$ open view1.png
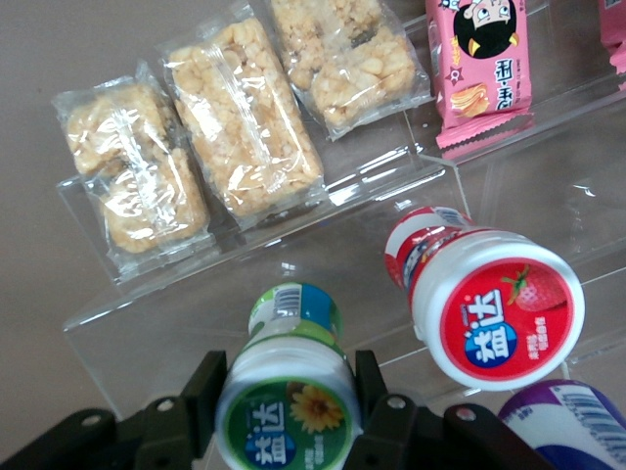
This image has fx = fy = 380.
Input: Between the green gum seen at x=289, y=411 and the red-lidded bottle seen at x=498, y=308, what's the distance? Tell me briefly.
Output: ~7.9 cm
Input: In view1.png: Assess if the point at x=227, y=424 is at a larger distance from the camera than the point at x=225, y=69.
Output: No
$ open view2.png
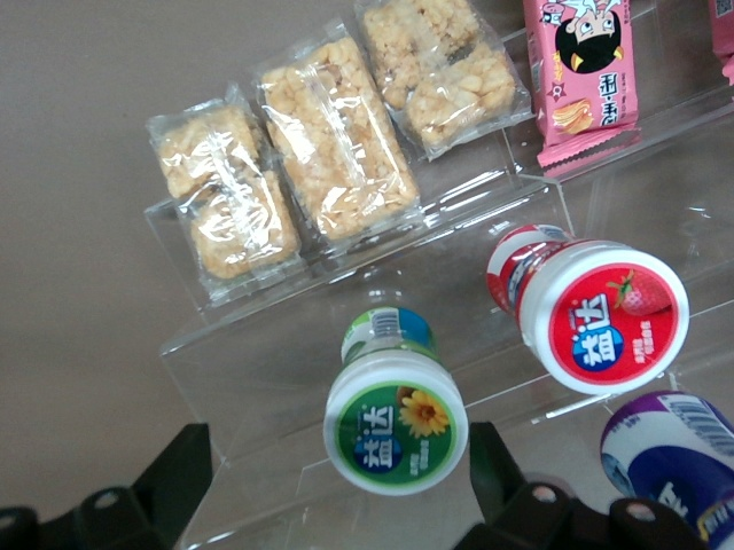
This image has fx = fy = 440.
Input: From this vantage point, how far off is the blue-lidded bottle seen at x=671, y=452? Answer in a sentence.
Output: Its depth is about 15.2 cm.
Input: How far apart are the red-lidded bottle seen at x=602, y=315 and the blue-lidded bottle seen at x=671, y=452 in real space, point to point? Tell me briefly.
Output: About 5.3 cm apart.
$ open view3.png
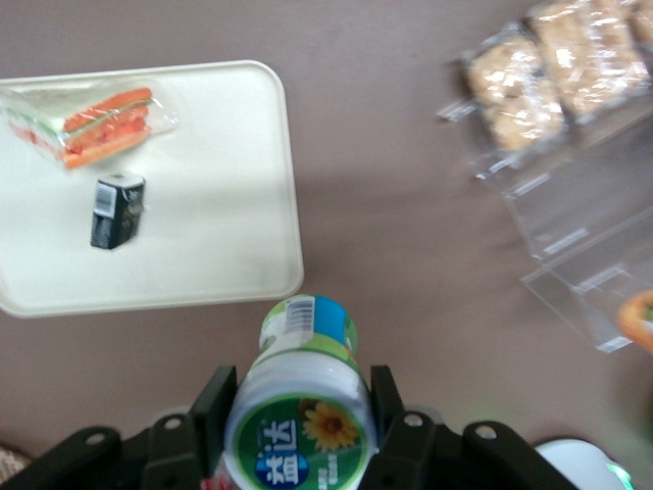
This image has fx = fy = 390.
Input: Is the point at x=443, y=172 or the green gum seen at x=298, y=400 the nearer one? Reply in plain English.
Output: The green gum seen at x=298, y=400, by the look of it.
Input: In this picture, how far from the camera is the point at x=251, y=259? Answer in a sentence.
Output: It's 47.5 cm away.
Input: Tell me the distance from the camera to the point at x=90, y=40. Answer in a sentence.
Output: I'd estimate 39.5 cm.
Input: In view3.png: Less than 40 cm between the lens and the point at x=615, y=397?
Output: No
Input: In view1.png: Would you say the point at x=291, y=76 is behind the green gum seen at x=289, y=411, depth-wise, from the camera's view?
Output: Yes
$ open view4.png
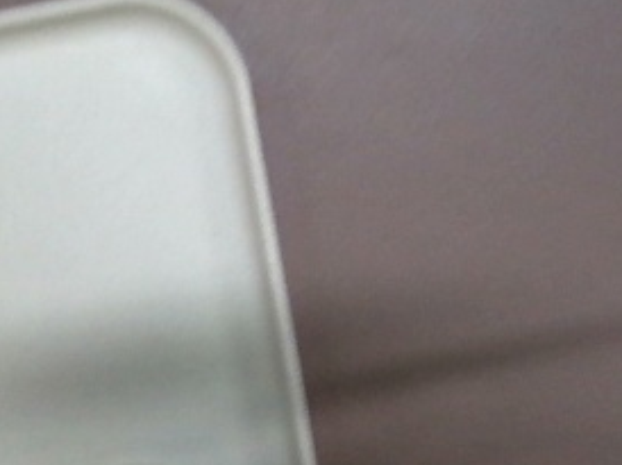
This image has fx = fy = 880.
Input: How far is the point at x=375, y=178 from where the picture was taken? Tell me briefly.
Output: Estimated at 27.3 cm.
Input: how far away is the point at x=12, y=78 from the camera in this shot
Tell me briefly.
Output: Approximately 26.0 cm.
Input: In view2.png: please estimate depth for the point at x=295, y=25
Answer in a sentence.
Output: The camera is 29.2 cm from the point at x=295, y=25.
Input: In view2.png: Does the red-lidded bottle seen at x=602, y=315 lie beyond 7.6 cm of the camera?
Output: Yes
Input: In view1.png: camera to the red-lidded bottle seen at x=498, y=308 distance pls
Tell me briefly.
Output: Looks like 12.5 cm.
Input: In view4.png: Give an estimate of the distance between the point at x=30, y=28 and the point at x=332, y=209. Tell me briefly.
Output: Roughly 10.6 cm.
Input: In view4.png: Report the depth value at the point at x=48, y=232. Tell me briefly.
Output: 26.4 cm or so.
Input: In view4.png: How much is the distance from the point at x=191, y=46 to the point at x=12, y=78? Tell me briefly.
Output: 5.5 cm or so.
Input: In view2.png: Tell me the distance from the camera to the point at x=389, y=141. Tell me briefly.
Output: About 25.8 cm from the camera.
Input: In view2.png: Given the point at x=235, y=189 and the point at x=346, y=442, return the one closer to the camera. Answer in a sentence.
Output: The closer one is the point at x=346, y=442.
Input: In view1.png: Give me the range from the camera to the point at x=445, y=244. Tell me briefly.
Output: Estimated at 14.0 cm.
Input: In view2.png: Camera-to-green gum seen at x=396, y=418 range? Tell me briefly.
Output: 16.5 cm from the camera.
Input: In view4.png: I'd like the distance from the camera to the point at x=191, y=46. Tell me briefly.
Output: Roughly 26.2 cm.
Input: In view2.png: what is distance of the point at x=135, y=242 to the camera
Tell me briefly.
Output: 32.6 cm or so.
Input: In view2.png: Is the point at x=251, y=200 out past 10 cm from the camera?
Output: Yes
